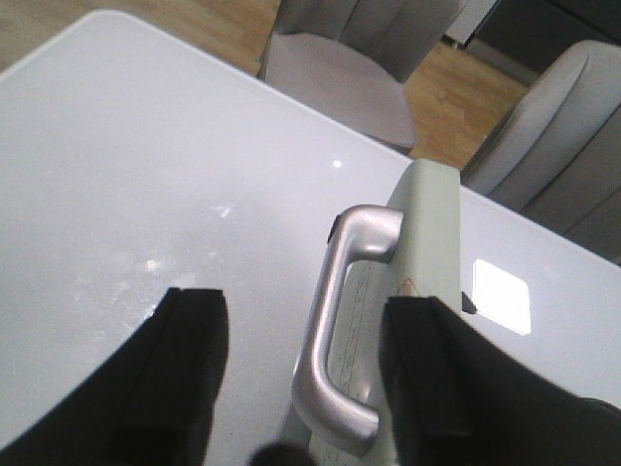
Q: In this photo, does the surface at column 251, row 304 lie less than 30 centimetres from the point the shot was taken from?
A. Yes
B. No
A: B.
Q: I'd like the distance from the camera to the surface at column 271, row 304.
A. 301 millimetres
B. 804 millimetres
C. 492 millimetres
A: C.
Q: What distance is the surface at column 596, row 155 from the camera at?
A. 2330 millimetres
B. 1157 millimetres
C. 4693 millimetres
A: B.
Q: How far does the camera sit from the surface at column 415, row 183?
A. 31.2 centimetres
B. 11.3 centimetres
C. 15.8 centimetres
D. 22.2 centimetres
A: A.
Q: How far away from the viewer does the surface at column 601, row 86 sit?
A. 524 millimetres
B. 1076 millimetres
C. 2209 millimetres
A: B.
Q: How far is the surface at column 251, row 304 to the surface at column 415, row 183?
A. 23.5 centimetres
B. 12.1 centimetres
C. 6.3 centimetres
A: A.
